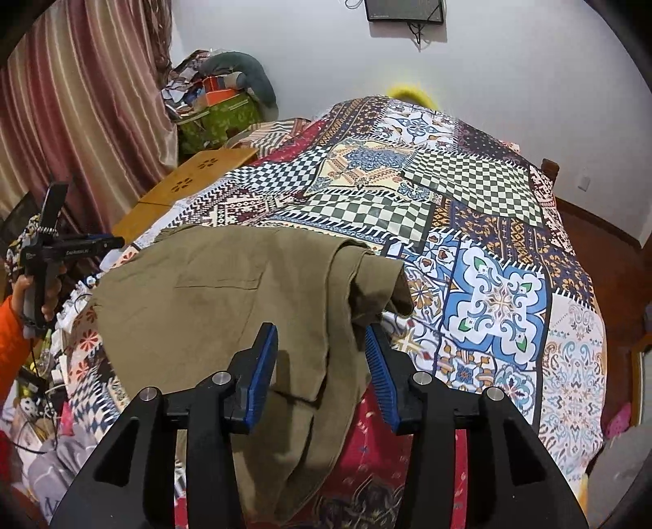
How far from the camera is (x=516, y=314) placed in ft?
0.689

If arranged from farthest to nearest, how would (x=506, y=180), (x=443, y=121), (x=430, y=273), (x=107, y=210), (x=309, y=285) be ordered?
(x=107, y=210) > (x=443, y=121) > (x=506, y=180) > (x=430, y=273) > (x=309, y=285)

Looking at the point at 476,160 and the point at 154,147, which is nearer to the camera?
the point at 476,160

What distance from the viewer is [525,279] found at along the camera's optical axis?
23.1cm

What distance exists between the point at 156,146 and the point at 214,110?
1.656ft

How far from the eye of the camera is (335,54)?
1075 millimetres

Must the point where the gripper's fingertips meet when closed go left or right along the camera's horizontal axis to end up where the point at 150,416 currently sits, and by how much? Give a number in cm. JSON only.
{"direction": "left", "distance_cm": 5.1}

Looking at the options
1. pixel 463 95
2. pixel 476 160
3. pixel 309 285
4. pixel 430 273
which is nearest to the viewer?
pixel 309 285

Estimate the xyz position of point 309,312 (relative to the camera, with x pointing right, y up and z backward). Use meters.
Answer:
(-0.005, -0.027, -0.153)

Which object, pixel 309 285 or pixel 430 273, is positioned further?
pixel 430 273

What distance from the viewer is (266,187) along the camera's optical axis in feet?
1.725

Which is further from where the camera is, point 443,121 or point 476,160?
point 443,121

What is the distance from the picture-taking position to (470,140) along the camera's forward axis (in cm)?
47.0

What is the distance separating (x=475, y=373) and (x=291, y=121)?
1109 mm

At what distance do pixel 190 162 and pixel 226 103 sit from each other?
2.435ft

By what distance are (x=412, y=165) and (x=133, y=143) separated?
1.710 m

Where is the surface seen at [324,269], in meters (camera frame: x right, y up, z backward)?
(0.004, 0.000, -0.158)

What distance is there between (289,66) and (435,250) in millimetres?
1632

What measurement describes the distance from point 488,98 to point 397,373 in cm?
154.5

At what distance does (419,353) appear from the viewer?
19.0cm

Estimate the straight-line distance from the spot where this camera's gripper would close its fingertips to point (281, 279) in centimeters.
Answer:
5.9

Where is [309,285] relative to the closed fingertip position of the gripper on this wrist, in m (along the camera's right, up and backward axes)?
(-0.007, 0.027, -0.030)

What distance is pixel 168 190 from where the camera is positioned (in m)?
0.716

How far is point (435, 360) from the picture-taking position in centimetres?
18.8

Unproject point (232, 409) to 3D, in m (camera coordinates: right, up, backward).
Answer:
(-0.026, -0.043, -0.065)

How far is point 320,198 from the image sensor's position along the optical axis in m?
0.402

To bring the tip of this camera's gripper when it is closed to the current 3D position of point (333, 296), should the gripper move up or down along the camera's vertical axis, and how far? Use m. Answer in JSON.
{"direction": "up", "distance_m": 0.020}
